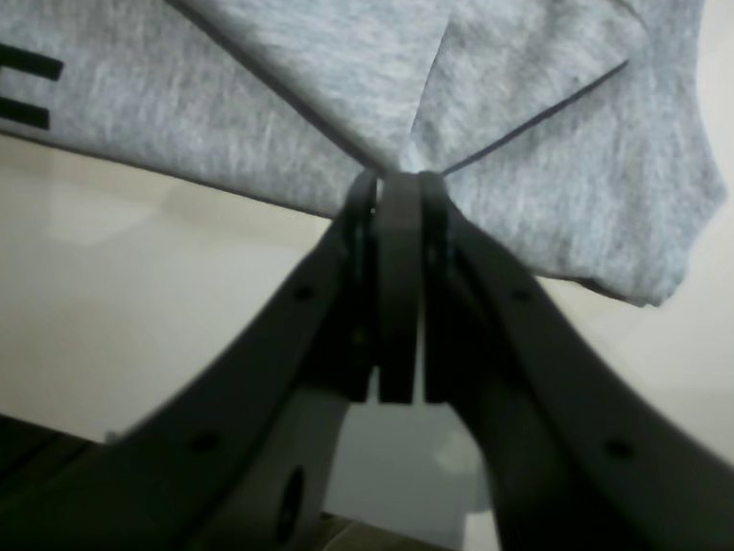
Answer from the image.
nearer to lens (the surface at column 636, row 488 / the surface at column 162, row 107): The surface at column 636, row 488
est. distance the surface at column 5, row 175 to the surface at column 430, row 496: 16.8 cm
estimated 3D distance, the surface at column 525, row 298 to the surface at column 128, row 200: 13.3 cm
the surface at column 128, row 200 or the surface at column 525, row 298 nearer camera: The surface at column 525, row 298
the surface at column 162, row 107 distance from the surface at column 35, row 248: 6.2 cm
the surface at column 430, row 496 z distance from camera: 17.9 cm
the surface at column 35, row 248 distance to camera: 17.2 cm
